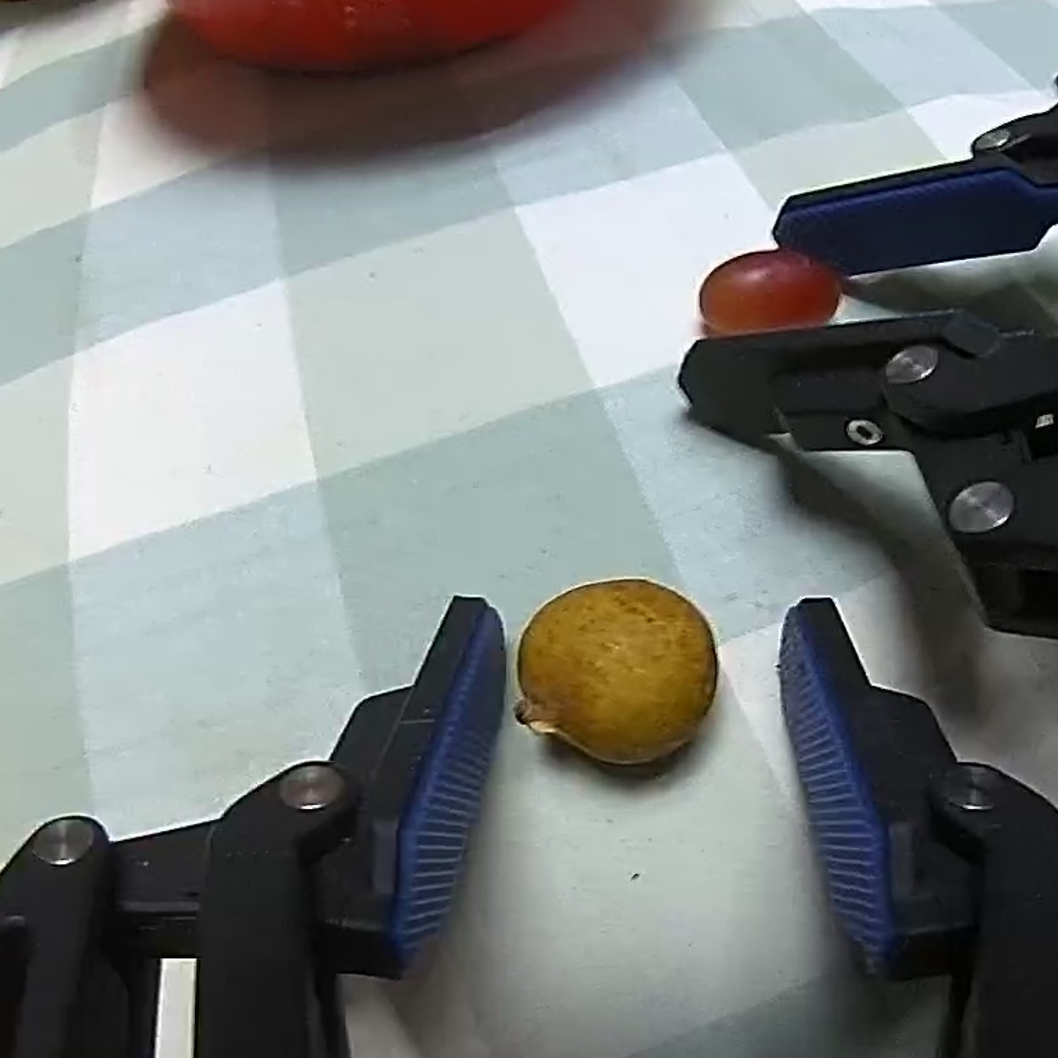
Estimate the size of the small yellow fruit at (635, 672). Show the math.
Real size ≈ 2.7 cm
Edges: (516, 672), (717, 672)
Size in the image = 717 − 516 = 201 px
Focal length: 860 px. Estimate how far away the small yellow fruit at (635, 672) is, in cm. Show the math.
Distance from the camera = focal length × real size / size in the image = 860 × 2.7 / 201 = 11.6 cm
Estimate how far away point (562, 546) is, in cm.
14.0
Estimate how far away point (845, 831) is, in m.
0.08
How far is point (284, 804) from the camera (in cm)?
7.4
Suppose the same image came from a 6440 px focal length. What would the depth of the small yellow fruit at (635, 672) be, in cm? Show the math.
Distance from the camera = focal length × real size / size in the image = 6440 × 2.7 / 201 = 86.5 cm
